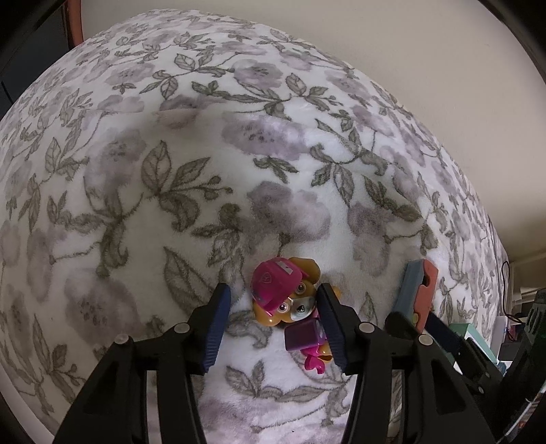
| point column 315, row 60 z distance from camera | 24 centimetres. |
| the toy puppy at column 285, row 297 z distance from camera | 10 centimetres. |
| point column 337, row 63 z distance from camera | 26 centimetres. |
| the floral blanket at column 239, row 154 z distance from camera | 16 centimetres. |
| point column 309, row 301 z distance from camera | 11 centimetres. |
